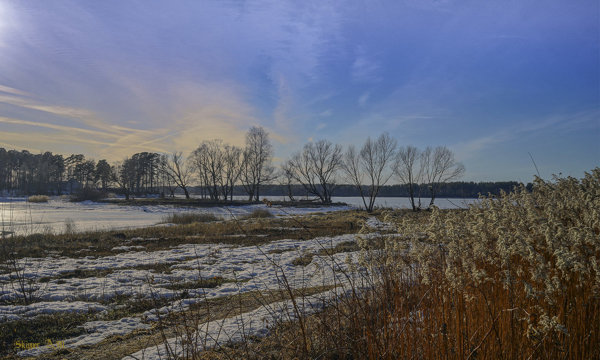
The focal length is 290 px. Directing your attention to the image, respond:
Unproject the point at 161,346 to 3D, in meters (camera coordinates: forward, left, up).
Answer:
(3.71, 1.78, -2.14)

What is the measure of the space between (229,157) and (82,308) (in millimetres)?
48941

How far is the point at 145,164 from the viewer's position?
71188 mm

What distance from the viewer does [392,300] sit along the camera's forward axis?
3.54 metres

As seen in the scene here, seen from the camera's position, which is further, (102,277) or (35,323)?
(102,277)

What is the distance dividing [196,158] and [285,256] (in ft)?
157

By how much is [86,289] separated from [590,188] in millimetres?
10128

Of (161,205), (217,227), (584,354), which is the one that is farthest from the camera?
(161,205)

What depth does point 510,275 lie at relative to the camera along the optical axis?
81.2 inches

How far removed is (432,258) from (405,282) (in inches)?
23.7

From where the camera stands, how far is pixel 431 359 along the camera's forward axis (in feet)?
7.59

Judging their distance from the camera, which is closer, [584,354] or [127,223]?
[584,354]

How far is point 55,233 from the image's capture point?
603 inches

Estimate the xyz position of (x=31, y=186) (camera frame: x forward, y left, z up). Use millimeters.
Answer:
(63906, 59516, -1331)

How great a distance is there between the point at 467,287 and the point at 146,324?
15.9ft

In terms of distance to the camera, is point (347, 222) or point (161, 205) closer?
point (347, 222)

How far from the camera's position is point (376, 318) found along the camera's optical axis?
318 centimetres

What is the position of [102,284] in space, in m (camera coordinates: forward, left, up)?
(7.07, 4.84, -2.55)

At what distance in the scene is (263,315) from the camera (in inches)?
185

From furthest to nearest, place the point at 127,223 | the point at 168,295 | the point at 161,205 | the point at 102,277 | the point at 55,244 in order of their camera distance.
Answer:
the point at 161,205 → the point at 127,223 → the point at 55,244 → the point at 102,277 → the point at 168,295

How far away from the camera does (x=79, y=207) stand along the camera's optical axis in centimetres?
4019

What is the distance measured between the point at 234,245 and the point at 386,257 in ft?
30.6

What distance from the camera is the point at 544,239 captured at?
338 centimetres
